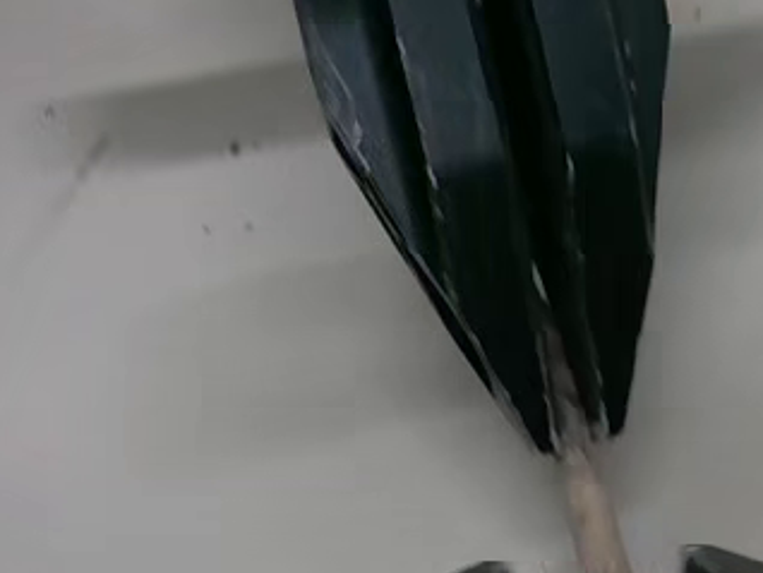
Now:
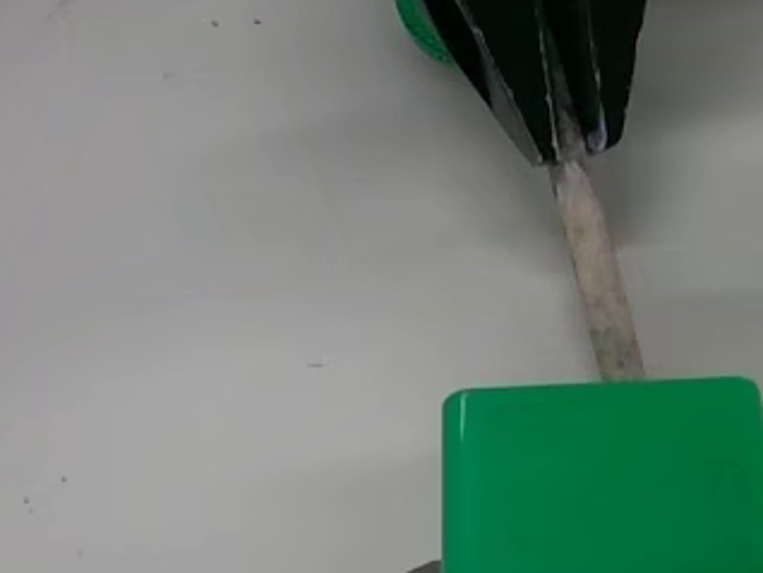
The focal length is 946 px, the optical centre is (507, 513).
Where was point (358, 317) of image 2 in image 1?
[380, 517]
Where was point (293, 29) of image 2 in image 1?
[286, 225]
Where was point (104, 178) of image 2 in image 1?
[118, 385]
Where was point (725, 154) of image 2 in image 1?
[699, 341]
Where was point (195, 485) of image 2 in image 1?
out of view
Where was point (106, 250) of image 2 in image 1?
[130, 459]
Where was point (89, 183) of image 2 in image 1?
[105, 390]
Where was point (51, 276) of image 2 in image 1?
[78, 488]
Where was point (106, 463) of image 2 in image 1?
out of view
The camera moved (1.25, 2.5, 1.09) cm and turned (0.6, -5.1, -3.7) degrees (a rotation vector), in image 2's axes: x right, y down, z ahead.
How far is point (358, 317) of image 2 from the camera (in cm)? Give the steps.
In image 1: (380, 517)
Lens distortion: small
Without the rotation = (380, 517) rotated by (-0.6, 5.1, 3.7) degrees = (465, 521)
Disparity in y = 521 - 317 = 204 px
Pixels from centre = 521 - 513 = 8 px
Depth = (focal length * move down - pixels from centre * move ahead) / disparity = (946 * 2.5 - 8 * 1.09) / 204 = (2365 - 8.72) / 204 = 2356.28 / 204 = 11.6 cm
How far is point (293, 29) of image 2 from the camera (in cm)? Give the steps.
In image 1: (286, 225)
Lens distortion: small
Without the rotation = (286, 225) rotated by (-0.6, 5.1, 3.7) degrees = (392, 230)
Disparity in y = 230 - 29 = 201 px
Pixels from centre = 230 - 513 = -283 px
Depth = (focal length * move down - pixels from centre * move ahead) / disparity = (946 * 2.5 - (-283) * 1.09) / 201 = (2365 - (-308.47)) / 201 = 2673.47 / 201 = 13.3 cm
